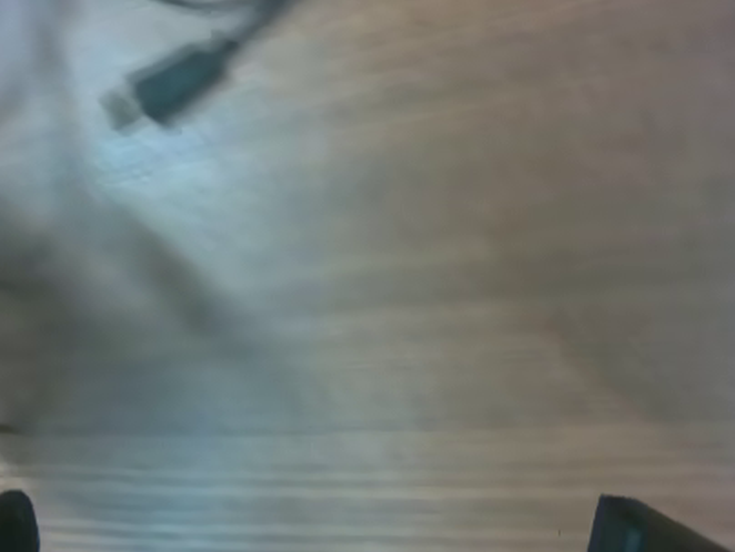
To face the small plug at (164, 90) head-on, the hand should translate 0.056 m to the left and 0.055 m up.
